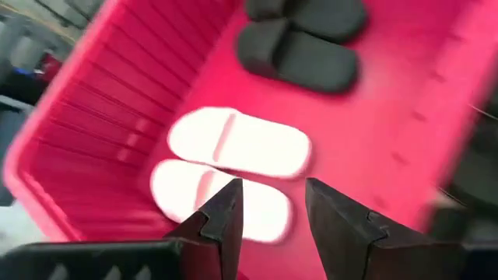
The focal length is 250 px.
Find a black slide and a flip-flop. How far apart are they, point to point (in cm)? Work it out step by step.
Black slide: pixel (282, 54), depth ≈ 42.2 cm
Flip-flop: pixel (222, 138), depth ≈ 40.7 cm
Difference across the image ≈ 17.3 cm
Depth difference = 42.2 − 40.7 = 1.5 cm
Distance = √(difference across the image² + depth difference²) = √(17.3² + 1.5²) = 17.4 cm
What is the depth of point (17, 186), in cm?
29.9
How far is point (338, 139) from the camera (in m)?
0.37
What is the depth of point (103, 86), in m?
0.38
